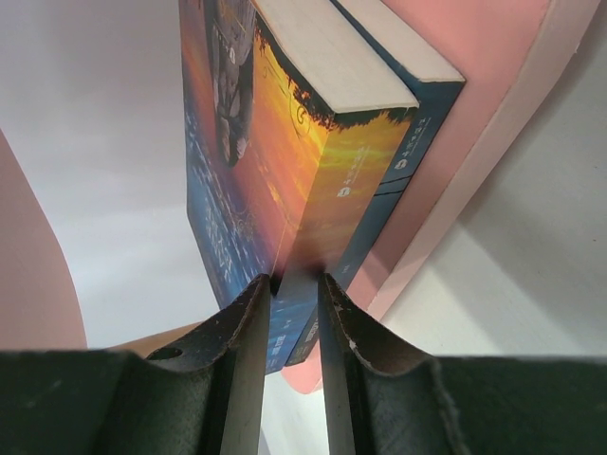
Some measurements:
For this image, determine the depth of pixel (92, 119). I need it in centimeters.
33.9

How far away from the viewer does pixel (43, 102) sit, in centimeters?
31.2

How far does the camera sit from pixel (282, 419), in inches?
18.7

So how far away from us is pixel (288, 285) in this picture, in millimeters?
146

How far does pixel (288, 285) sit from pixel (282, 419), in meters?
0.398

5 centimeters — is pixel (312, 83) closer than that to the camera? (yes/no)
No

